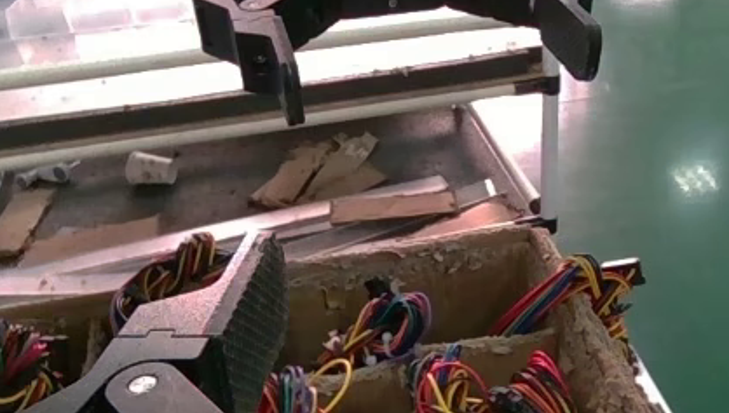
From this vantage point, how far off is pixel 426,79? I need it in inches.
roughly 46.7 in

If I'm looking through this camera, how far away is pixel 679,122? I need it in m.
roughly 2.639 m

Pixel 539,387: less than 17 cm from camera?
nope

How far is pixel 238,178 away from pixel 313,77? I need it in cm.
roughly 54.2 cm

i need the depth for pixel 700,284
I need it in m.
roughly 1.895 m

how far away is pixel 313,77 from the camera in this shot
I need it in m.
roughly 1.173 m

